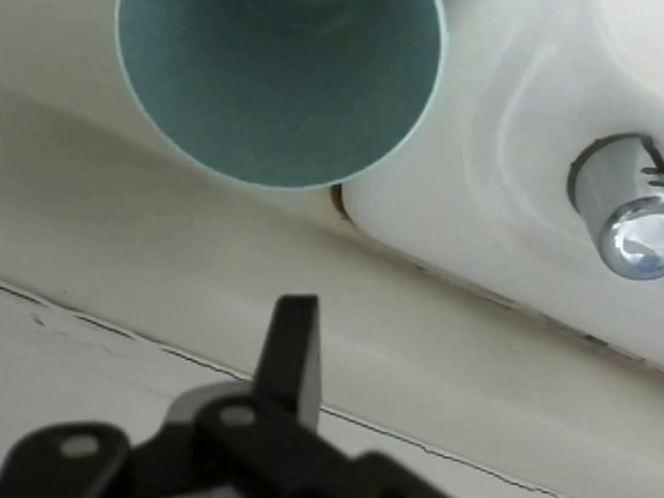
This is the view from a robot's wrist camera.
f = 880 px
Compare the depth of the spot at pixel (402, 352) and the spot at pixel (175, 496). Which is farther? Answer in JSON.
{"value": "spot at pixel (402, 352)"}
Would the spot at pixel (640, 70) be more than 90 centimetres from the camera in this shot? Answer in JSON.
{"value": false}
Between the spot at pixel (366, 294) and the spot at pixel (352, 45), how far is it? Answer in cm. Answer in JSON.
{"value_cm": 11.8}
